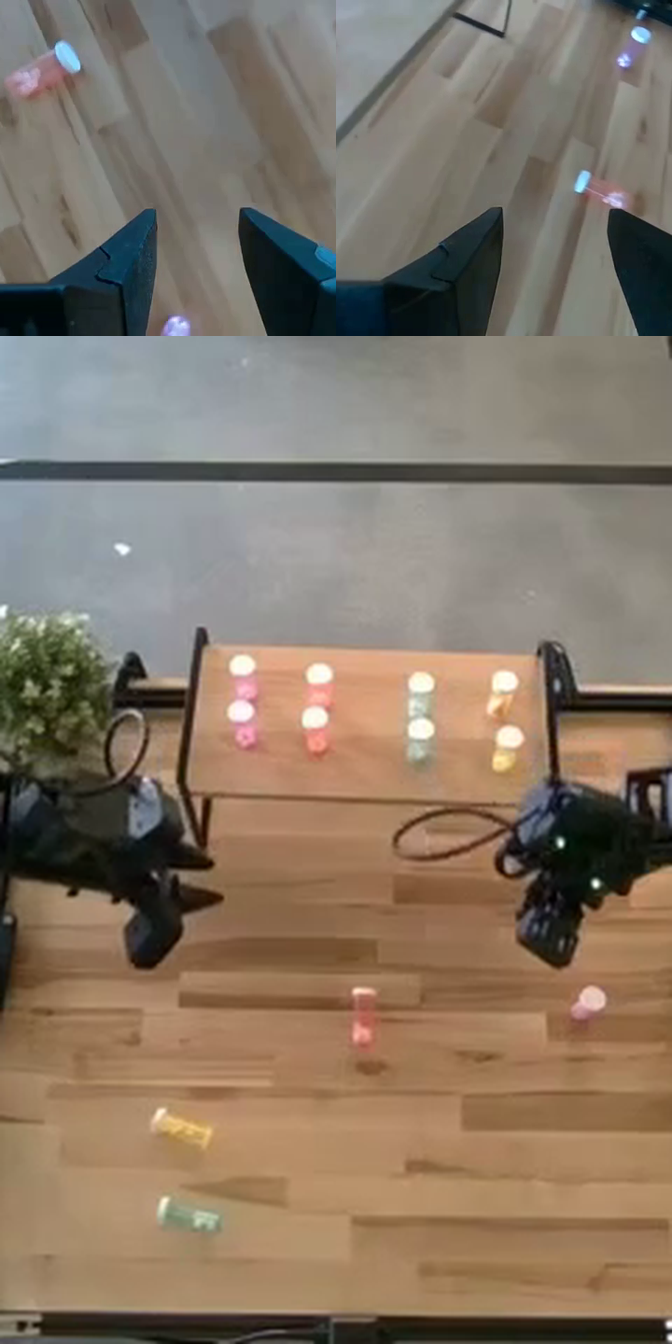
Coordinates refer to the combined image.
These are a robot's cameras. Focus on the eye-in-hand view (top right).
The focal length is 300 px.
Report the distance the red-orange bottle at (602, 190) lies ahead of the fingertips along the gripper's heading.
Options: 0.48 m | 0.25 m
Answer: 0.25 m
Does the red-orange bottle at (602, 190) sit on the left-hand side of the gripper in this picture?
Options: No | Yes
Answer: No
